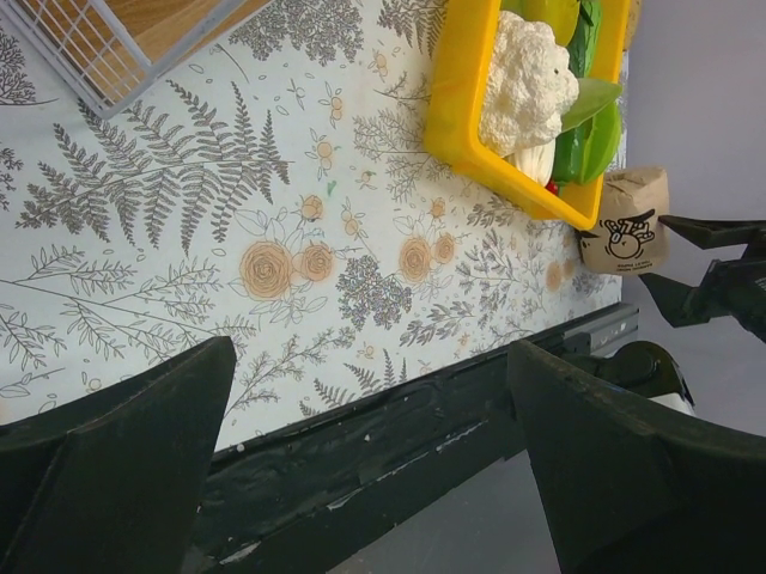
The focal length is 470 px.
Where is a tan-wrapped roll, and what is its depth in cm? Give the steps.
Pixel: (626, 244)
Opposite edges: (624, 170), (624, 274)
Size in the image = 274 - 170 = 104 px
Physical size ~ 13.1 cm
Depth = focal length * physical size / size in the image = 470 * 13.1 / 104 = 59.2 cm
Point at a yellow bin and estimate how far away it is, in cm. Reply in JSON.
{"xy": [463, 54], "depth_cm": 37.5}
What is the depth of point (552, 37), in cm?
39.6
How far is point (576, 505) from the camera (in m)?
0.10
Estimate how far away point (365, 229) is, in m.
0.37
